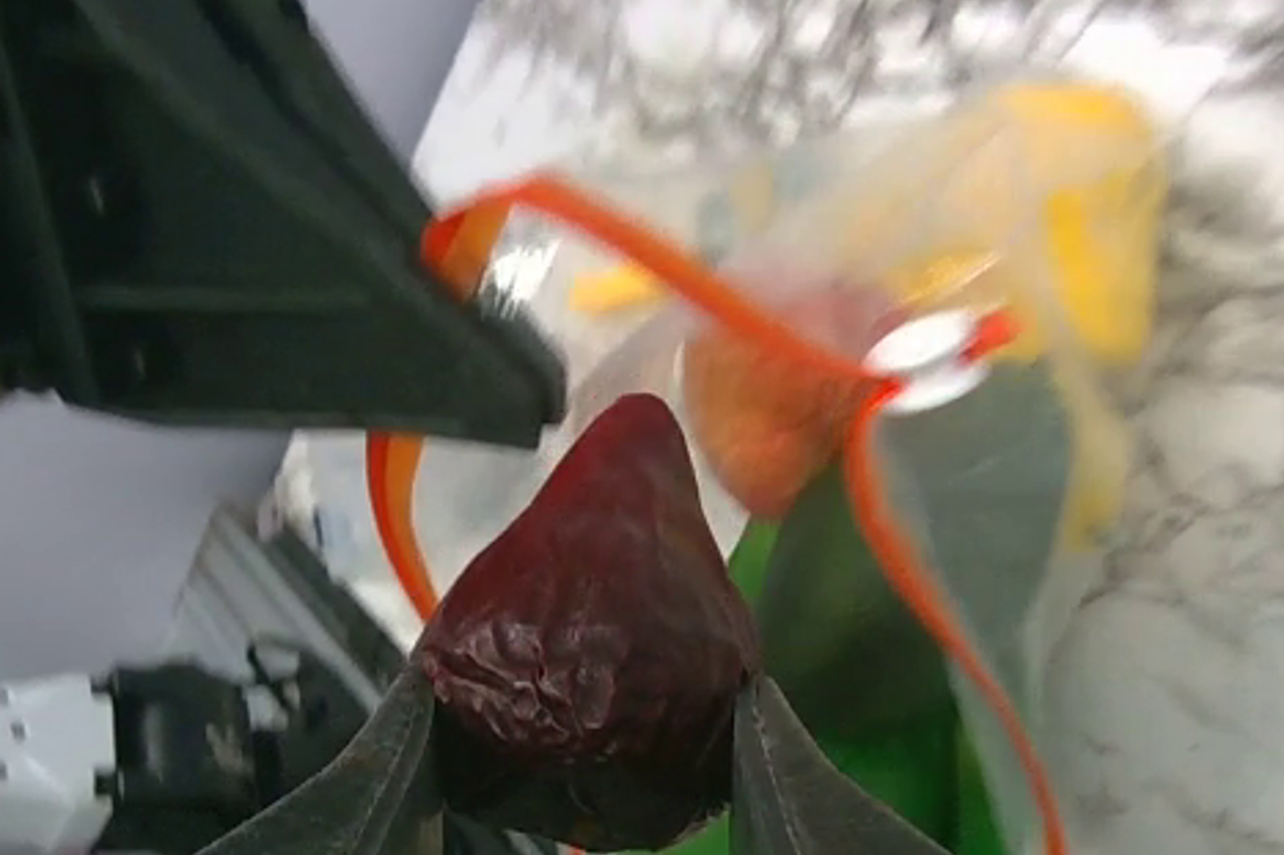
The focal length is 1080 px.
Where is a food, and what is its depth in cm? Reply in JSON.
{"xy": [589, 655], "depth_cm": 12.7}
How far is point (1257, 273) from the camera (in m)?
0.324
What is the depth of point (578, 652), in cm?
12.7
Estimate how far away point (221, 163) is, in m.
0.170
